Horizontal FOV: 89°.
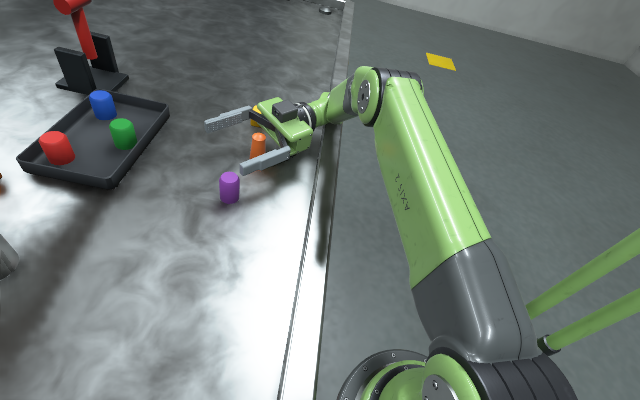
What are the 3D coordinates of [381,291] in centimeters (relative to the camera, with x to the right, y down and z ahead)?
(28.5, 42.4, 152.3)

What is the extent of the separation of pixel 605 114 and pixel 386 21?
2640 mm

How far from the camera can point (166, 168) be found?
56.9 centimetres

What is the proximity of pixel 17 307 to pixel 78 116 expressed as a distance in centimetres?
36.2

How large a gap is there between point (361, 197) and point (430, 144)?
5.259 feet

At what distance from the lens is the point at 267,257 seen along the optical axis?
1.608 ft

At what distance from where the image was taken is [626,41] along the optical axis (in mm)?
4710

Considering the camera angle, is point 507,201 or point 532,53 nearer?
point 507,201

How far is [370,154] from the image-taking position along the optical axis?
7.251 feet

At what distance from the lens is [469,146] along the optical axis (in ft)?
8.278

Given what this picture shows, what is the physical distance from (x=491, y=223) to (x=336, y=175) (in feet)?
5.670

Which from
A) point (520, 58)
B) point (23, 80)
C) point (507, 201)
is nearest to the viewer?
point (23, 80)

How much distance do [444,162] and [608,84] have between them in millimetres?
5423

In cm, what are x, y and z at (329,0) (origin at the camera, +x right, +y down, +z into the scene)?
(3.7, -77.7, 128.2)

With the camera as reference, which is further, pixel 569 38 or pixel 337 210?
pixel 569 38

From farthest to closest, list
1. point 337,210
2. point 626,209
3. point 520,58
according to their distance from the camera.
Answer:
point 520,58
point 626,209
point 337,210

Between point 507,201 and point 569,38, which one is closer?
point 507,201

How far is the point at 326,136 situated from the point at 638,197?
3038 millimetres

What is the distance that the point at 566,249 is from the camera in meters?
1.960

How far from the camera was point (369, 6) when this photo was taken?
4400 mm

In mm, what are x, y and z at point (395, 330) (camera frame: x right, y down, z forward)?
(323, 559, 1409)

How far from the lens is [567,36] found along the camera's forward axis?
4.741 metres

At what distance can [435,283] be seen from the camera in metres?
0.264
